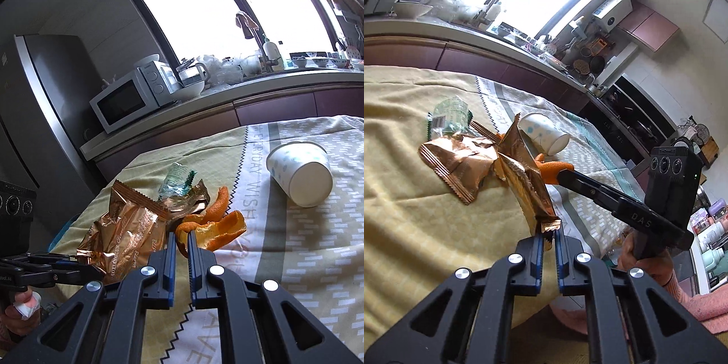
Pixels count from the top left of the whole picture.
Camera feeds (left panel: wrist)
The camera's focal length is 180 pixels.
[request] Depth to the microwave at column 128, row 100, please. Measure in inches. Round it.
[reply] The estimated depth of the microwave at column 128, row 100 from the camera is 32 in.
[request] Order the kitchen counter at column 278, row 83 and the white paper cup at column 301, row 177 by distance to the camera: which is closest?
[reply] For the kitchen counter at column 278, row 83 versus the white paper cup at column 301, row 177, closer to the camera is the white paper cup.
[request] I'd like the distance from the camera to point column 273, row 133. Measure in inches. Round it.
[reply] Along the camera's viewing axis, point column 273, row 133 is 12 in out.
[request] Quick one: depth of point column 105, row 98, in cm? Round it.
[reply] Looking through the camera, point column 105, row 98 is about 83 cm away.
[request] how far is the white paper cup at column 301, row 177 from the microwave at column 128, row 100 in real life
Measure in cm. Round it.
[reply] distance from the microwave at column 128, row 100 to the white paper cup at column 301, row 177 is roughly 90 cm
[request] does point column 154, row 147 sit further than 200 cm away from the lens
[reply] No
